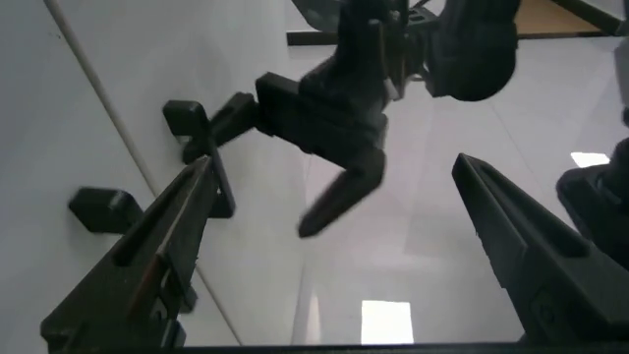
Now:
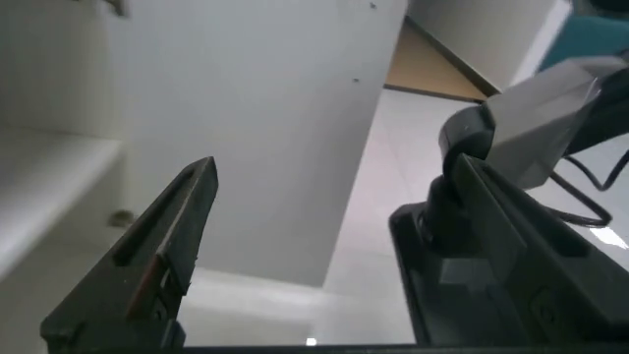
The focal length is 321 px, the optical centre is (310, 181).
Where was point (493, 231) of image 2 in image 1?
on the gripper
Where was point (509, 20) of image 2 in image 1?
out of view
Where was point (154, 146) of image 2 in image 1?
hidden
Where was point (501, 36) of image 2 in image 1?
out of view
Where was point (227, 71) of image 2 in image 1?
hidden
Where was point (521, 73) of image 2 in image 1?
out of view
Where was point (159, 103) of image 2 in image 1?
hidden
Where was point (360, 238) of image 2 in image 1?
hidden
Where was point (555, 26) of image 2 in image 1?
out of view
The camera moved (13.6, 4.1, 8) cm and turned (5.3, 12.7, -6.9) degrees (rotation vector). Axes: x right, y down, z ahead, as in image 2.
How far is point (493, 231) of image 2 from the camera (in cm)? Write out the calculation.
Match in image 1: it moves with the camera, so can't triangulate
Depth by eye ≈ 9.9 cm
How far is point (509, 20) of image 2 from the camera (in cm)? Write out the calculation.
Match in image 1: out of view, so can't triangulate
Depth by eye ≈ 182.4 cm
